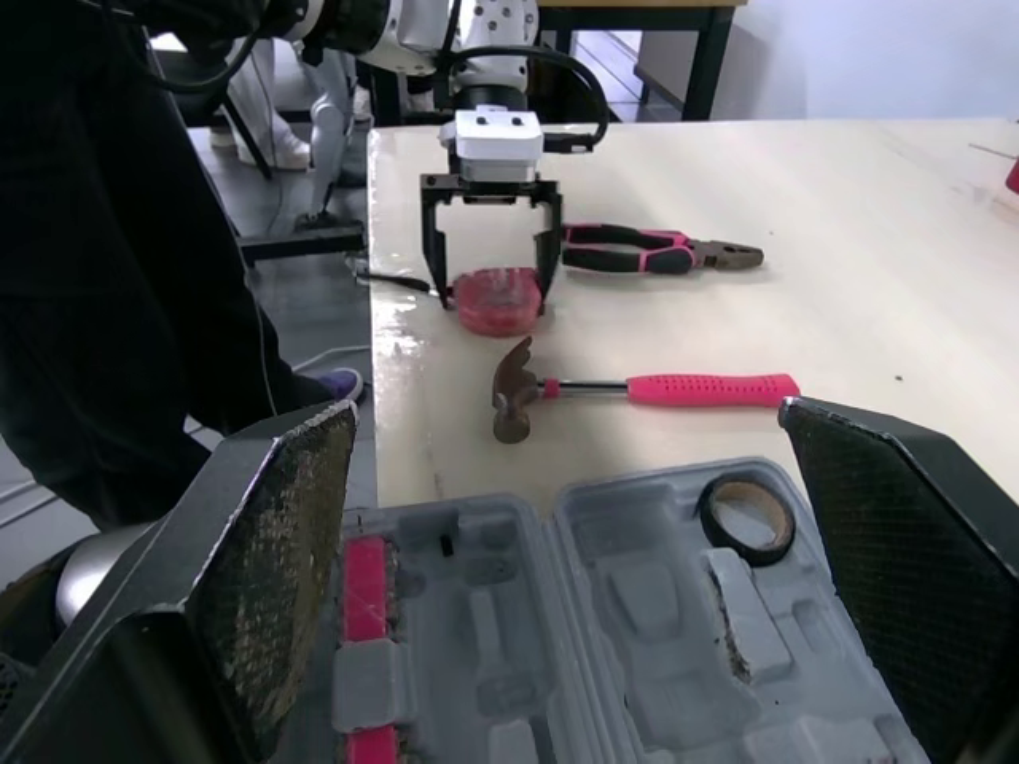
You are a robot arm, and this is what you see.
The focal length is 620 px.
<question>If the image were mirrored left-to-right, which side would the hammer near (518, 389) be on relative to the tape roll near (744, 489), left or right?</question>
<answer>Right.</answer>
<question>In Hebrew reading order, which of the tape roll near (744, 489) or the hammer near (518, 389) would be read last?</question>
<answer>The hammer.</answer>
